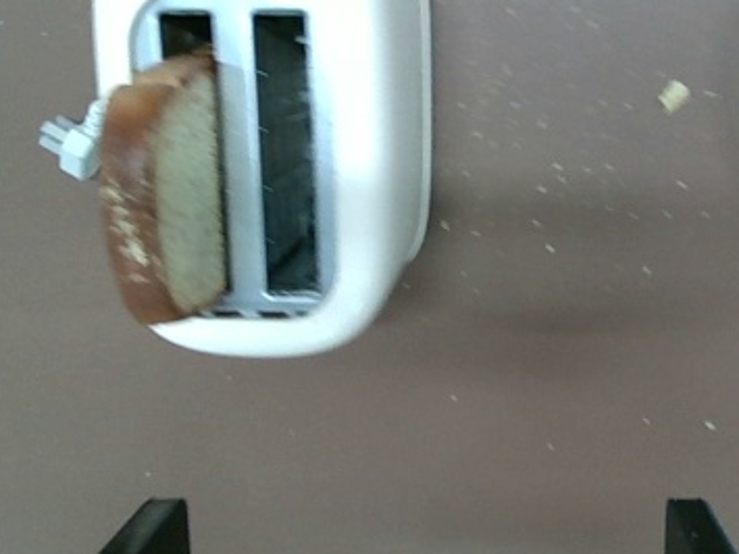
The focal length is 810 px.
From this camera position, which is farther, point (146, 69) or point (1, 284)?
point (1, 284)

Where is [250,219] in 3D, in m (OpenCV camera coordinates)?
(-0.053, -0.027, 0.379)

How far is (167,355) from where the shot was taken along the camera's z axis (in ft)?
1.927

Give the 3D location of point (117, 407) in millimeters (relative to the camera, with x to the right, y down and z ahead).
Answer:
(-175, 90, 607)

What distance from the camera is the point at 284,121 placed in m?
0.375

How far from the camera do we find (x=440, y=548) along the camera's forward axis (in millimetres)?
597

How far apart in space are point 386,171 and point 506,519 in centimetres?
31.9

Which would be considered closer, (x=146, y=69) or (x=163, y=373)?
(x=146, y=69)

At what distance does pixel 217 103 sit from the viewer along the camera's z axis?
366mm

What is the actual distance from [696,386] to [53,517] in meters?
0.475

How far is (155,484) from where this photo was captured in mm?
620

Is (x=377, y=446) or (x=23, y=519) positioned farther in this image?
(x=23, y=519)

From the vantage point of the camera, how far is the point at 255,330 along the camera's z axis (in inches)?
15.28

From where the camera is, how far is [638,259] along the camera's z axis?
0.508m

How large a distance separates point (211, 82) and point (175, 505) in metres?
0.239

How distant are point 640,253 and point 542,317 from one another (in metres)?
0.077

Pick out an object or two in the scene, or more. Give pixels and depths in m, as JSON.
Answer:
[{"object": "toaster", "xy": [375, 119], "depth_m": 0.357}]

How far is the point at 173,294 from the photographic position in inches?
13.10
